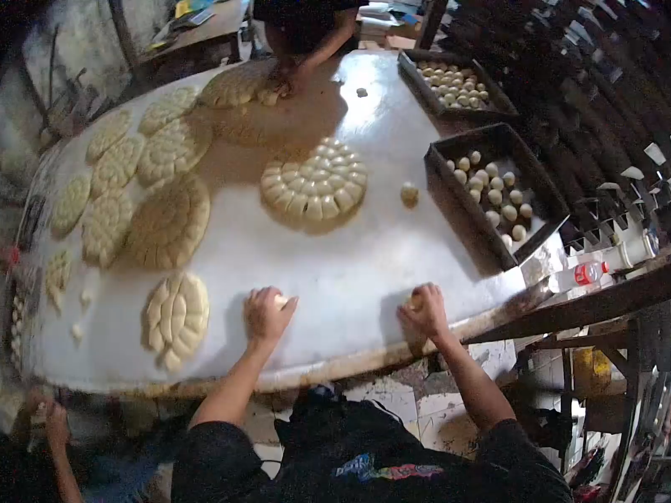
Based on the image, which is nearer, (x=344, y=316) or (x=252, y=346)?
(x=252, y=346)

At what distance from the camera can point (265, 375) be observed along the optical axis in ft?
1.572

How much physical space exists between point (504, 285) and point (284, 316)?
1.823 ft

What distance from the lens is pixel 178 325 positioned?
0.475m

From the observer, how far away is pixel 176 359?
0.446 metres

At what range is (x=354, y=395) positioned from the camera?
1.245 meters

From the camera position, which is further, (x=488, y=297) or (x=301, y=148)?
(x=301, y=148)

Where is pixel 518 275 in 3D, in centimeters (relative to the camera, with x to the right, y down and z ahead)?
(52.4, 6.8, 60.4)

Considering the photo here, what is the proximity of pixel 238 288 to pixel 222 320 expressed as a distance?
83mm

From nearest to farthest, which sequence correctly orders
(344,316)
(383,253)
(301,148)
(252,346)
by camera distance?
1. (252,346)
2. (344,316)
3. (383,253)
4. (301,148)

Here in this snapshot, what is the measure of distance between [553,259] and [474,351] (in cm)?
98.1

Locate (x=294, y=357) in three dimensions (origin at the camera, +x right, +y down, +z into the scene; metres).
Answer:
(-0.088, 0.217, 0.495)

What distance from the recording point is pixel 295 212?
1.916 ft

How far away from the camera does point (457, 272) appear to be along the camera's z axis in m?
0.584

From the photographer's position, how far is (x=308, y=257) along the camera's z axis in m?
0.566

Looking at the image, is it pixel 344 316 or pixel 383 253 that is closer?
pixel 344 316

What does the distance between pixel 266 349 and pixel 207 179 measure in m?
0.459

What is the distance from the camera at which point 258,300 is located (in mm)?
495

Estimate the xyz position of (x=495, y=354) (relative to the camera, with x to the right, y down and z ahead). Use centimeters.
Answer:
(103.3, 67.4, 134.0)

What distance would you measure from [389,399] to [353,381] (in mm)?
228

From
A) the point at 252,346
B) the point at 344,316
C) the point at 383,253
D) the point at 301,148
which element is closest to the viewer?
the point at 252,346

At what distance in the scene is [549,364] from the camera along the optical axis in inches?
50.36

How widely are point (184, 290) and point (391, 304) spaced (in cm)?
46.3
